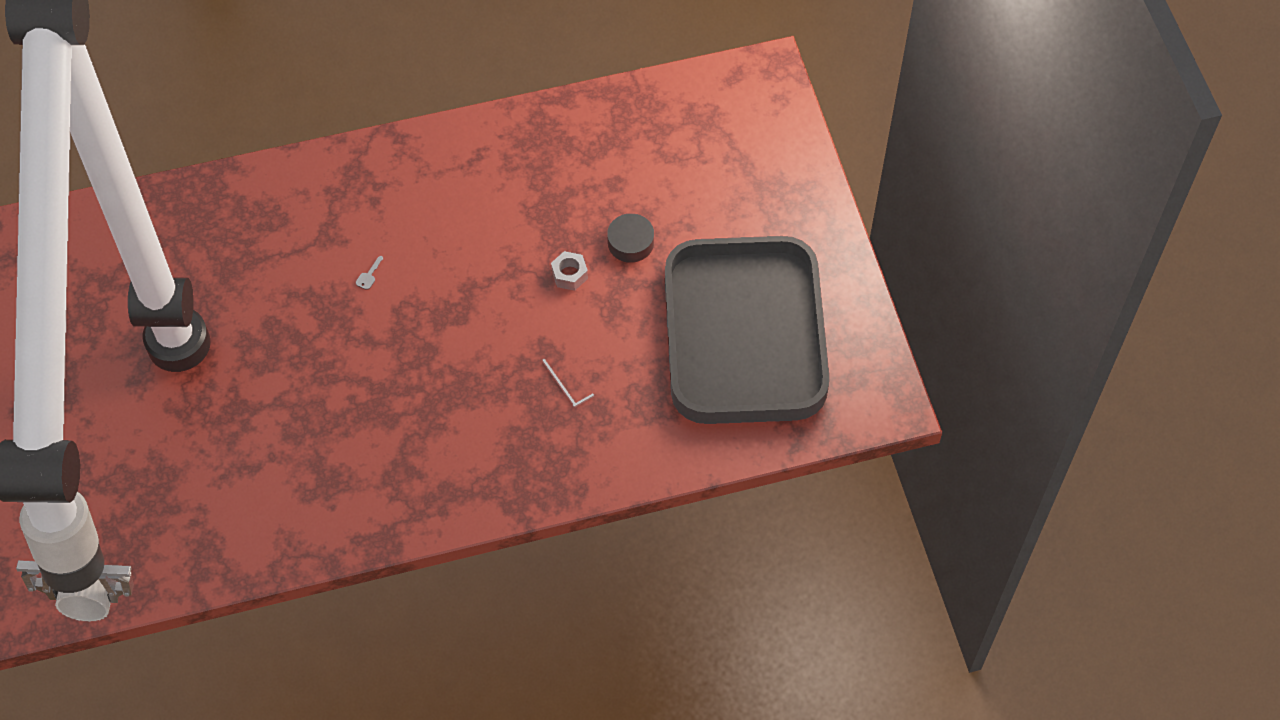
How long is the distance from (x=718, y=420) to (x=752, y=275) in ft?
0.660

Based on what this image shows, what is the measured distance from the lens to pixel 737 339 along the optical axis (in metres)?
2.320

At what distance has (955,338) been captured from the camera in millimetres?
2722

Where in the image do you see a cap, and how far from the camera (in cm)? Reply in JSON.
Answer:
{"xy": [85, 603], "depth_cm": 197.5}

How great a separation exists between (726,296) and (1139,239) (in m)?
0.538

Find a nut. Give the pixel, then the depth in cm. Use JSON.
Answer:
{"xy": [569, 262], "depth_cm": 236.3}

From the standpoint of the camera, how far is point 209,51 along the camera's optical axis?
3.652m

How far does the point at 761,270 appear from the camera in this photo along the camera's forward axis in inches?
93.09

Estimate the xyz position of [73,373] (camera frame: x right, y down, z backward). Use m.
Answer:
(-0.659, 0.016, -2.305)

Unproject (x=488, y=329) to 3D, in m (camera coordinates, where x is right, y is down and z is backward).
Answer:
(-0.178, -0.036, -2.331)

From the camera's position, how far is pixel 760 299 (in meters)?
2.345

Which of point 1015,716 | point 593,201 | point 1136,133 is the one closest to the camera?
point 1136,133

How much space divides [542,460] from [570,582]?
0.930m

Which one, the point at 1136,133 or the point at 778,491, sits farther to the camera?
the point at 778,491

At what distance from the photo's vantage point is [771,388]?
2.288 m

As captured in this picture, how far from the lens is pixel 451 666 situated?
121.33 inches

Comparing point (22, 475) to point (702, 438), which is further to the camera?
point (702, 438)

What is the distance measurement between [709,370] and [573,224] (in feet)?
0.850

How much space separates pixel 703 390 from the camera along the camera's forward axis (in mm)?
2288
